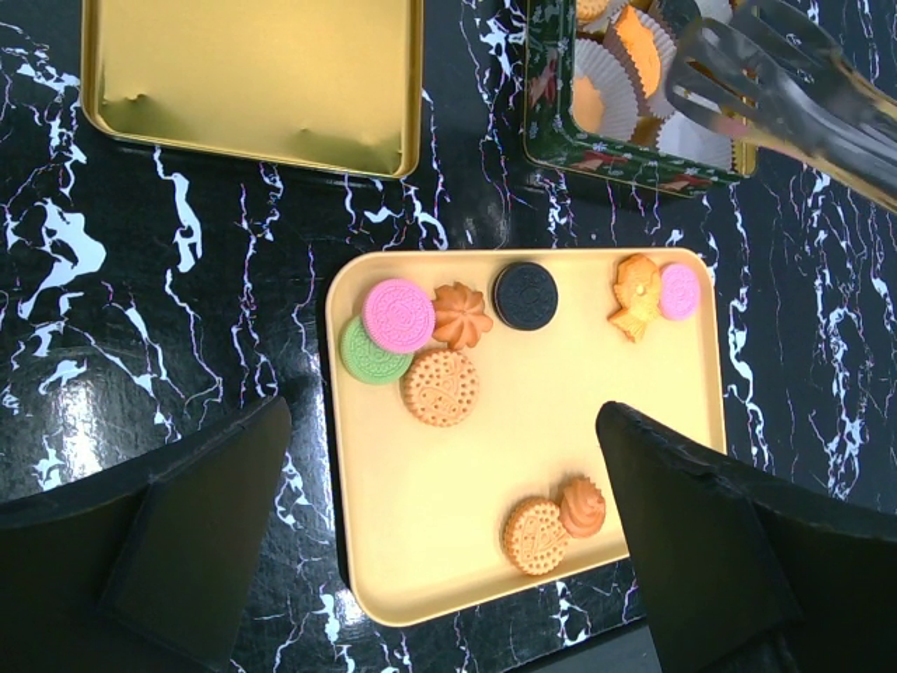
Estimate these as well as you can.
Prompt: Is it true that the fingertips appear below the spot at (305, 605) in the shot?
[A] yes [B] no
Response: [B] no

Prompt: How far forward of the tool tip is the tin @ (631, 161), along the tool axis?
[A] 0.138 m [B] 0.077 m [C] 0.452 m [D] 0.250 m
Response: [D] 0.250 m

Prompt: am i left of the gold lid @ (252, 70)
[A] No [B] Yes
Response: [A] No

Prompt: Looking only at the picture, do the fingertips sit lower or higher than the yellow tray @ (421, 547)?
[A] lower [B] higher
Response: [B] higher

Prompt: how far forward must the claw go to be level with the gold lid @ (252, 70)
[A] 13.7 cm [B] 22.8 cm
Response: [B] 22.8 cm

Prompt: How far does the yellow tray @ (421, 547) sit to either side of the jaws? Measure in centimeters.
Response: Left by 1.6 cm

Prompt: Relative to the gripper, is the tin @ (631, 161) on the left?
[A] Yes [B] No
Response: [B] No

